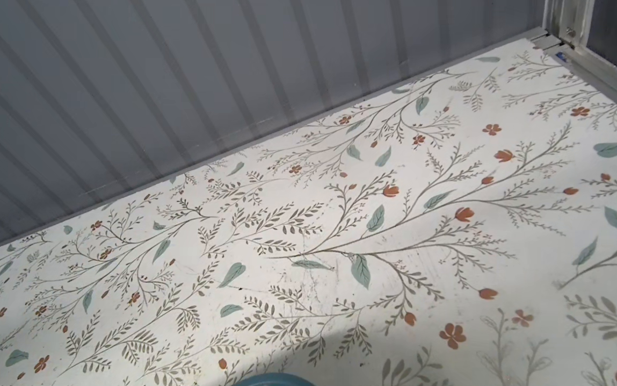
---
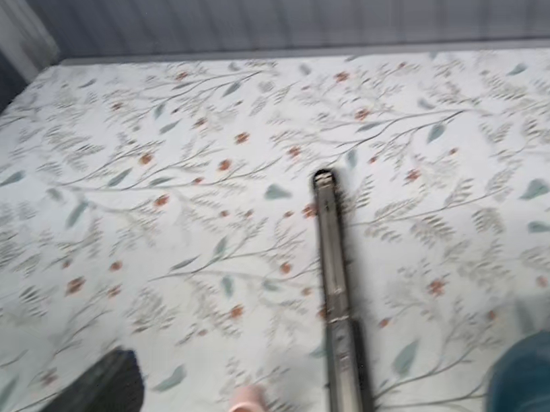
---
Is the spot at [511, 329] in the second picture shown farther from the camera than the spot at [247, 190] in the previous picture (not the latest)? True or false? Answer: false
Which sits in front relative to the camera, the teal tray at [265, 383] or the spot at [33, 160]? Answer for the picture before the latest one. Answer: the teal tray at [265, 383]
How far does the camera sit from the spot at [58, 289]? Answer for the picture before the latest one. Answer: 43.9cm
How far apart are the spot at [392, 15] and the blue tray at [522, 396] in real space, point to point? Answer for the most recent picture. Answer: 44.8cm
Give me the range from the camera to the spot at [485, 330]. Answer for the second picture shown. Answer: 34.8cm
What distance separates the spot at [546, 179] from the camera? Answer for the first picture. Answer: 30.2cm
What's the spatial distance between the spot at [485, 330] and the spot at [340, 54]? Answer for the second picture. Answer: 38.5cm
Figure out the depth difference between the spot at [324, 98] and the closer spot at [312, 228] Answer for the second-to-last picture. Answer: 17.2cm
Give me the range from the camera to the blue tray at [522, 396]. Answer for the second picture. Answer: 30.5cm
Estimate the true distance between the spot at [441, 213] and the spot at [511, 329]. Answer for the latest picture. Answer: 11.3cm
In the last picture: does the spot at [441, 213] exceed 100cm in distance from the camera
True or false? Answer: false
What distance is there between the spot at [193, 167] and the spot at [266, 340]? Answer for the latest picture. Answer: 22.3cm
